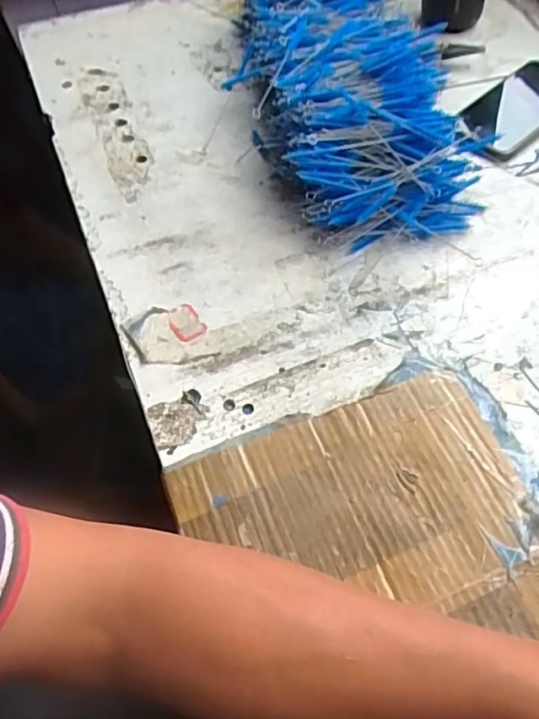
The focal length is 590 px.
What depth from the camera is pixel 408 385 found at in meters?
0.426

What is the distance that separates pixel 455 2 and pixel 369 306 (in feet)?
1.348

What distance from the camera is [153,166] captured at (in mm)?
606

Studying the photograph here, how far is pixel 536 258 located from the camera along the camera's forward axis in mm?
500

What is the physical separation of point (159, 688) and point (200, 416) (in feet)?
0.635

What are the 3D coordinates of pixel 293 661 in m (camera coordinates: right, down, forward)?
(0.012, 0.147, 0.277)

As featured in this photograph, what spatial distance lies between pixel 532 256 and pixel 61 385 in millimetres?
964

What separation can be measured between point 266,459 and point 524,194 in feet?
1.194

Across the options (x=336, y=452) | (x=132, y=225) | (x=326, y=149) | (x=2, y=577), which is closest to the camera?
(x=2, y=577)

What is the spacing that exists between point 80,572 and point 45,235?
3.618 ft

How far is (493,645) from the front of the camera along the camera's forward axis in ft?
0.897

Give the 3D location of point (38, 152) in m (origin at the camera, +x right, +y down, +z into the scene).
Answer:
(-0.425, -0.383, 1.219)

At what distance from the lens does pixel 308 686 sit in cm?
27.5

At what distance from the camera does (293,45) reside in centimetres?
60.2

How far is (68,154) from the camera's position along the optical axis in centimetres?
63.7

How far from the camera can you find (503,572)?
34.1 centimetres

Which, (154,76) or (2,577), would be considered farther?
(154,76)

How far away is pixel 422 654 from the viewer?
0.889ft

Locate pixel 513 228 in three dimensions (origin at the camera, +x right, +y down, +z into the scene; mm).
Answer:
(221, -117, 522)

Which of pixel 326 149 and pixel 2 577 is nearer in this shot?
pixel 2 577

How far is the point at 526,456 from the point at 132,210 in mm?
409

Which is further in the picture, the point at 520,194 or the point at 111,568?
the point at 520,194

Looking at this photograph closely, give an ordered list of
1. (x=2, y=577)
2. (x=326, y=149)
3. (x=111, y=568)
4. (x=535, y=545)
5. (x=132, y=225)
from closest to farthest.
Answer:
(x=2, y=577) < (x=111, y=568) < (x=535, y=545) < (x=326, y=149) < (x=132, y=225)
